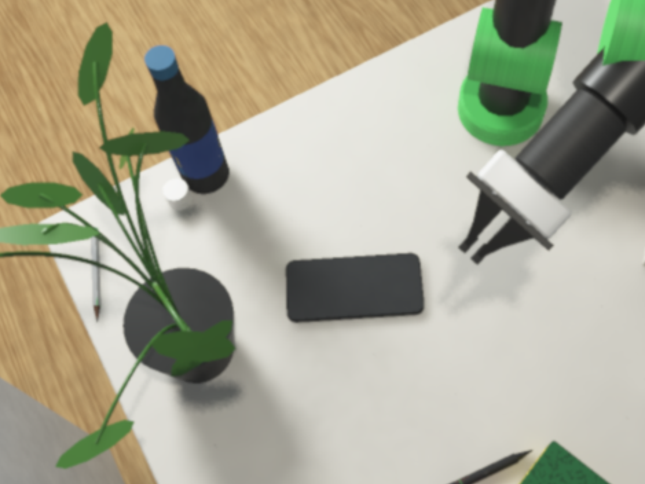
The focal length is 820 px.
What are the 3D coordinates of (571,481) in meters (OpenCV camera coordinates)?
(0.247, 0.238, 0.809)

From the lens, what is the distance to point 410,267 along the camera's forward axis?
3.110ft

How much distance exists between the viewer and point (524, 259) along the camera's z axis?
951 mm

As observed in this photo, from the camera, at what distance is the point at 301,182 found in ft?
3.327

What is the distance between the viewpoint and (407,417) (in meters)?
0.884

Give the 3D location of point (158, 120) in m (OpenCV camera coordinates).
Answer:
(-0.175, -0.130, 0.889)

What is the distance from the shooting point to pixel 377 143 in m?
1.030

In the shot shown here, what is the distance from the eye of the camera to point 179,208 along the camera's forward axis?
100.3 centimetres

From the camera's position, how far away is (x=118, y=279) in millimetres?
976

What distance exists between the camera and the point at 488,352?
908mm

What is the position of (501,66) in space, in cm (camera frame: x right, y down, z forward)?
(19.7, -19.4, 90.0)

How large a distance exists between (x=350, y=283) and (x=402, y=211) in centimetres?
11.6

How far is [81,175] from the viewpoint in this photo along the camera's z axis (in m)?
0.772

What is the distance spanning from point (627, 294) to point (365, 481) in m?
0.364
